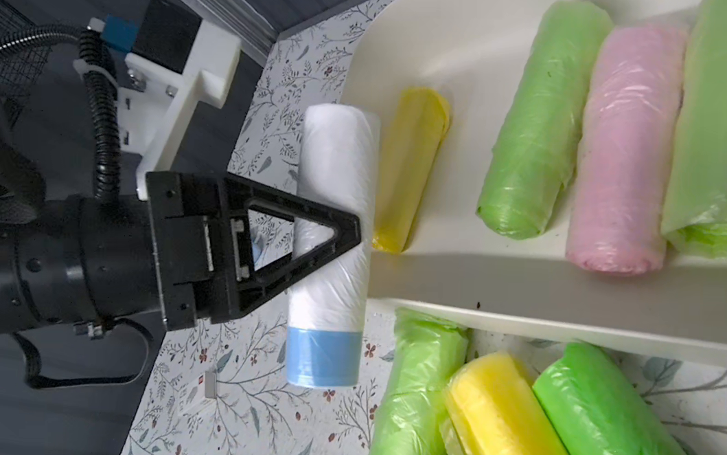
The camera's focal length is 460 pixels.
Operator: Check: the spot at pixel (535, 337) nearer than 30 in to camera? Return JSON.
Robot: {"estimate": true}
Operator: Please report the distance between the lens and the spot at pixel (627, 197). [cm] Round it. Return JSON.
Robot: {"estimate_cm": 25}
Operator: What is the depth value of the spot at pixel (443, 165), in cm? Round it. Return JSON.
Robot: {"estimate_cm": 41}
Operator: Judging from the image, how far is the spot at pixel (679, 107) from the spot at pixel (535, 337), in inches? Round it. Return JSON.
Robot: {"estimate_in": 6}
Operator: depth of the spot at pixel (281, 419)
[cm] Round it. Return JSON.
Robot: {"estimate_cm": 43}
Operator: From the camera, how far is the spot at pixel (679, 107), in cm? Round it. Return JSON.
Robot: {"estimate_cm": 26}
